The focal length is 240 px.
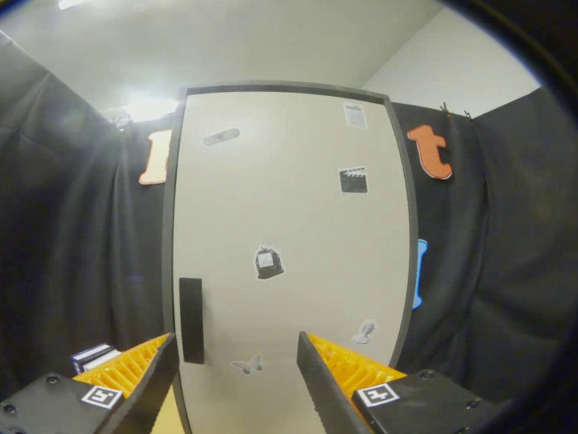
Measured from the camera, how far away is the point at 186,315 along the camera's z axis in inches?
9.49

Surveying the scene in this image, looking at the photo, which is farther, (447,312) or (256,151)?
(447,312)

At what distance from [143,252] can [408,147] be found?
107.8 centimetres

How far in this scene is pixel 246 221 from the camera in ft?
0.910

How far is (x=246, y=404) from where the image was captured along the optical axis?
234 millimetres

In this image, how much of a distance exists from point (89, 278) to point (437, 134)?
1.468 meters

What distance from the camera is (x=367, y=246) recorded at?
29.2 centimetres

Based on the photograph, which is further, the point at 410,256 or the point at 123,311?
the point at 123,311

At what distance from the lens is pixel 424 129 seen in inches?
30.39

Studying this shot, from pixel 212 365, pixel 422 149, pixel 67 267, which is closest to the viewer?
pixel 212 365

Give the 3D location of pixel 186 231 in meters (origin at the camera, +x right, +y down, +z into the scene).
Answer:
(-0.120, 0.018, 0.266)

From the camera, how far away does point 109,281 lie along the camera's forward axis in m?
0.724

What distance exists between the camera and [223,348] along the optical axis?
0.246 m

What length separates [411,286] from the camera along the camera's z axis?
0.964ft

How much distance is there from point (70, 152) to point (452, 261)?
1.444 meters

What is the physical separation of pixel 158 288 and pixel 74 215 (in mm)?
449

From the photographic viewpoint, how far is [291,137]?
0.303 metres

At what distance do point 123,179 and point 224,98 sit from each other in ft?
2.616

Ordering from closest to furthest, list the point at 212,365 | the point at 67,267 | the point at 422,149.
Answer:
the point at 212,365, the point at 67,267, the point at 422,149

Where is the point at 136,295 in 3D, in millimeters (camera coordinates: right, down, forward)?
(-572, 336, 744)

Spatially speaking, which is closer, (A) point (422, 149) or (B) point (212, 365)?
(B) point (212, 365)

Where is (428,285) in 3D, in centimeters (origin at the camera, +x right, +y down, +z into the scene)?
(51.8, 25.9, 74.1)

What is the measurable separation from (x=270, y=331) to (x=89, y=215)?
880 mm
